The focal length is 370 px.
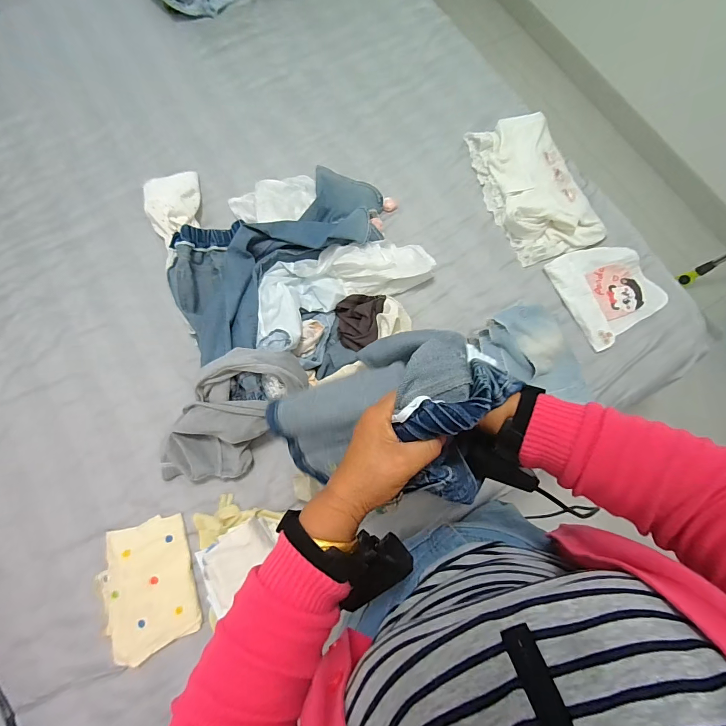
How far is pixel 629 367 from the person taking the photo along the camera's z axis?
821 millimetres

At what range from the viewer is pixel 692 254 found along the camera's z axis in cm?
156.8

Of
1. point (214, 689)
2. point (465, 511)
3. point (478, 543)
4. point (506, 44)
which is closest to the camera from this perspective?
point (214, 689)

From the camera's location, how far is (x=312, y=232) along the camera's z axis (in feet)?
2.520

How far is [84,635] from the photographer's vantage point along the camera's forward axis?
0.676m

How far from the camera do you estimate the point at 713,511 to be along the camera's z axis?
0.258m

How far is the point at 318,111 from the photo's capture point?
3.198ft

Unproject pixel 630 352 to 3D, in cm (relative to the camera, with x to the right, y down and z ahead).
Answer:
(59.5, -2.4, 83.3)

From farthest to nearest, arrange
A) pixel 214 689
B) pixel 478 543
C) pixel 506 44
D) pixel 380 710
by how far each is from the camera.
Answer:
pixel 506 44
pixel 478 543
pixel 214 689
pixel 380 710

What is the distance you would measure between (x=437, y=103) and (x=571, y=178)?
400 millimetres

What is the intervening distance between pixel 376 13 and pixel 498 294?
0.900m

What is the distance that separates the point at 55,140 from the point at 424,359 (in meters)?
1.166

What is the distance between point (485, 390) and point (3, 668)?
942 millimetres

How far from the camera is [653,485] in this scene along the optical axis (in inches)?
11.26

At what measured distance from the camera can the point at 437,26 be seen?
1.064 metres

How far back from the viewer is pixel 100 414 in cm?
76.9

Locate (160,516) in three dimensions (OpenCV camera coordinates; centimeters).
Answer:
(-38.2, 29.1, 70.8)

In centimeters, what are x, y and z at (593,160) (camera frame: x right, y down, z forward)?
(115.7, -101.4, 187.8)

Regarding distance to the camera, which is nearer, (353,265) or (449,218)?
(353,265)

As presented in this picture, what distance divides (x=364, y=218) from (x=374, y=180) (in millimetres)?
184

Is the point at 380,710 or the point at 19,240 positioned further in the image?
the point at 19,240

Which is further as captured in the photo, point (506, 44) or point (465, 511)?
point (506, 44)

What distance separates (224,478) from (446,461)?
1.670 feet
